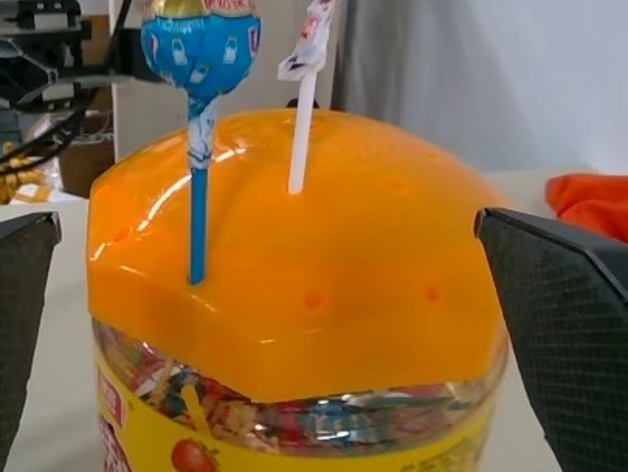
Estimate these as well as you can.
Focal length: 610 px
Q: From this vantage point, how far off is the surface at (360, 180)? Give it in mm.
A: 185 mm
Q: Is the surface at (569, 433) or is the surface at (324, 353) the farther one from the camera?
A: the surface at (324, 353)
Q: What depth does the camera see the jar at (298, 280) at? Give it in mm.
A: 161 mm
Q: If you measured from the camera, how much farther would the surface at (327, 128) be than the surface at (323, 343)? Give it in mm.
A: 50 mm
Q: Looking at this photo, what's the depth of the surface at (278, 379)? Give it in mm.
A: 156 mm
